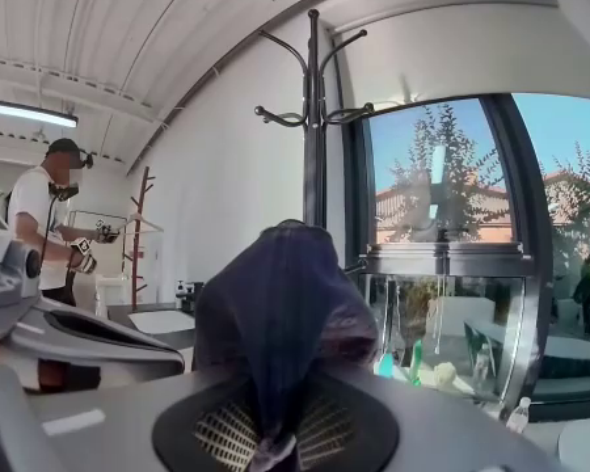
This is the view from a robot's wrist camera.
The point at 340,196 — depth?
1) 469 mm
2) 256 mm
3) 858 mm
3)
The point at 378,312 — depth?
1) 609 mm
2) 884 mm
2)
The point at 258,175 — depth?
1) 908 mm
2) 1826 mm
1)
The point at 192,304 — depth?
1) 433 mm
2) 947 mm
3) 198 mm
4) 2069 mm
2)
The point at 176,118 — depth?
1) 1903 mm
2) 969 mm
1)
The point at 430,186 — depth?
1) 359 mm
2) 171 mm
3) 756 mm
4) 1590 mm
3)
